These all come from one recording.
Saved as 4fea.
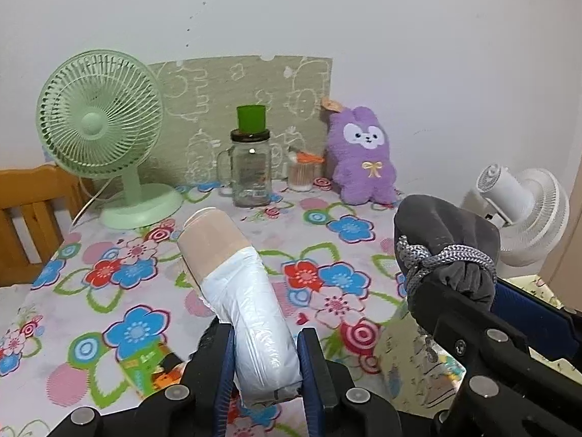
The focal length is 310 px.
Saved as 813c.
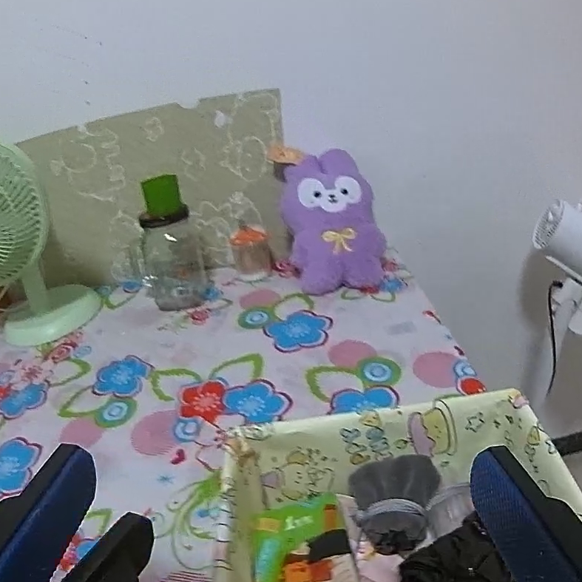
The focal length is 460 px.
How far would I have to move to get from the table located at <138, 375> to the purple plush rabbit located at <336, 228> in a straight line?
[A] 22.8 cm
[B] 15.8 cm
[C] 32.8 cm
[C]
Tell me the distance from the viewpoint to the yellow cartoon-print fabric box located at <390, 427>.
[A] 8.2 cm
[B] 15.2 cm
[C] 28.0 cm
[C]
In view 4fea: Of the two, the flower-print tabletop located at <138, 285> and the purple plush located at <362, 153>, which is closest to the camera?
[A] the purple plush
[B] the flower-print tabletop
[B]
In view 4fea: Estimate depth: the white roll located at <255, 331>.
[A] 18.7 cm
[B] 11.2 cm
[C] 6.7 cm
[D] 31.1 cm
[B]
